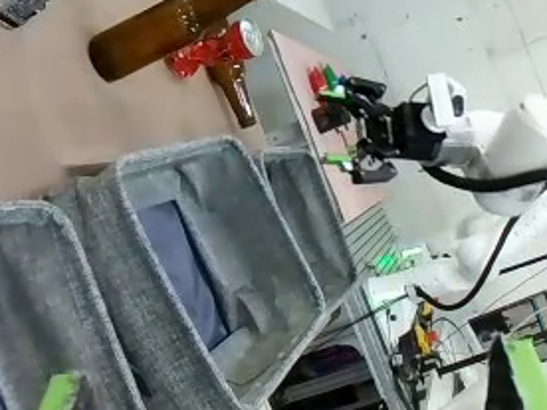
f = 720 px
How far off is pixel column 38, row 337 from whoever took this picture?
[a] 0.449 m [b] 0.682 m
a
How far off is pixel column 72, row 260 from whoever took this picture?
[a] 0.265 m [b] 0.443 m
b
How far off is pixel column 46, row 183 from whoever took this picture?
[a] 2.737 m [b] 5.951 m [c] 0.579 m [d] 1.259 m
c
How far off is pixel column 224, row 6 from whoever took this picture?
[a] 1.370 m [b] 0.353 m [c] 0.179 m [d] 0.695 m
d
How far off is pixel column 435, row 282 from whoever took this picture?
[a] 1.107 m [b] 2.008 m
b
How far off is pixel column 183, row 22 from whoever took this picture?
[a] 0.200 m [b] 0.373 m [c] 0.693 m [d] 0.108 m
c
